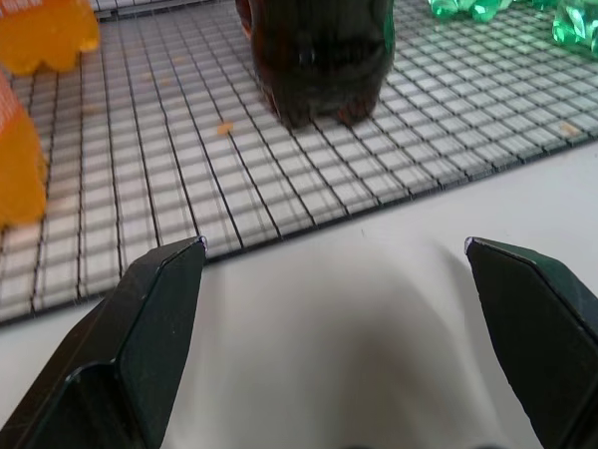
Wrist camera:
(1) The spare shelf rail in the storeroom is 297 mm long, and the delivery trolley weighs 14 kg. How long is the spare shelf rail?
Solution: 297 mm
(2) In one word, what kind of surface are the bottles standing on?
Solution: Mesh
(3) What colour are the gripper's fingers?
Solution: Black
(4) Give the 3D distance separating point (5, 187) and point (530, 419). Use a full sentence.
Solution: The vector from point (5, 187) to point (530, 419) has a length of 15.6 cm.
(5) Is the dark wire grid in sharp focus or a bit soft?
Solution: A bit soft
(6) What's the camera's distance to point (436, 174)? Use a full sentence.
Solution: Seen from the camera, point (436, 174) lies at a depth of 15.5 cm.
(7) Out of the cola bottle at (316, 50) and point (5, 187), which is closer in? Use a full sentence.
Solution: The cola bottle at (316, 50) and point (5, 187) differ in depth, and the closer of them is point (5, 187).
(8) Determine the additional camera distance of point (480, 131) over point (308, 25). Use a full sentence.
Solution: The distance from the camera to point (480, 131) exceeds that to point (308, 25) by 2.4 cm.
